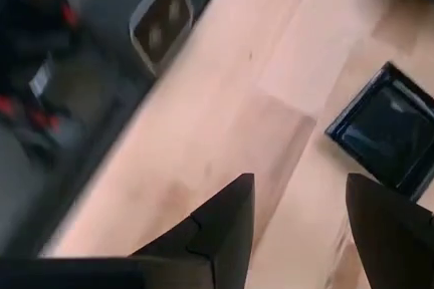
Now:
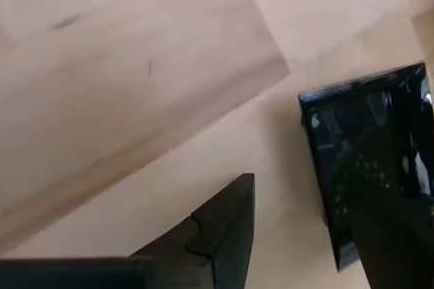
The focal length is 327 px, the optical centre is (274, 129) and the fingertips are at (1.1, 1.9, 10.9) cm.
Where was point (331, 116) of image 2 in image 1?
[352, 128]
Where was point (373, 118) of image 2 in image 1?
[389, 106]
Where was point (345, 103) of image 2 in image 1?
[356, 116]
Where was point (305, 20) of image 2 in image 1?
[307, 87]
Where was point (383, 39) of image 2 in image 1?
[359, 60]
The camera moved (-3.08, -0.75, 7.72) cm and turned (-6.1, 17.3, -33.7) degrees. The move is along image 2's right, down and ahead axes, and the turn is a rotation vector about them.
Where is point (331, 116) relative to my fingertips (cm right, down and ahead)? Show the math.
In image 1: (352, 128)
Lens distortion: small
With the camera's turn undone = (352, 128) rotated by (6.1, -17.3, 33.7) degrees = (255, 110)
Parallax in x = 255 − 331 = -76 px
Pixels from centre = 255 − 274 = -19 px
Depth = (focal length × move right − pixels from centre × move ahead) ÷ parallax = (327 × (-3.08) − (-19) × 7.72) ÷ (-76) = (-1007.16 − (-146.68)) ÷ (-76) = -860.48 ÷ (-76) = 11.3 cm
Right of the camera = (x − centre x) × depth ÷ focal length = (331 − 274) × 11.3 ÷ 327 = 2.0 cm
Down from the camera = (y − centre y) × depth ÷ focal length = (116 − 129) × 11.3 ÷ 327 = -0.4 cm
From the fingertips = (right, down, depth) − fingertips = (2.0, -0.4, 11.3) − (1.1, 1.9, 10.9) = (0.9, -2.3, 0.4) cm
Would the fingertips close on that exact spot? no
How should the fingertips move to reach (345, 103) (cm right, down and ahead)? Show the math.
In image 1: (356, 116)
Lens distortion: small
With the camera's turn undone = (356, 116) rotated by (6.1, -17.3, 33.7) degrees = (265, 102)
Parallax in x = 265 − 345 = -80 px
Pixels from centre = 265 − 274 = -9 px
Depth = (focal length × move right − pixels from centre × move ahead) ÷ parallax = (327 × (-3.08) − (-9) × 7.72) ÷ (-80) = (-1007.16 − (-69.48)) ÷ (-80) = -937.68 ÷ (-80) = 11.7 cm
Right of the camera = (x − centre x) × depth ÷ focal length = (345 − 274) × 11.7 ÷ 327 = 2.5 cm
Down from the camera = (y − centre y) × depth ÷ focal length = (103 − 129) × 11.7 ÷ 327 = -0.9 cm
From the fingertips = (right, down, depth) − fingertips = (2.5, -0.9, 11.7) − (1.1, 1.9, 10.9) = (1.4, -2.8, 0.8) cm
Would the fingertips close on that exact spot? no
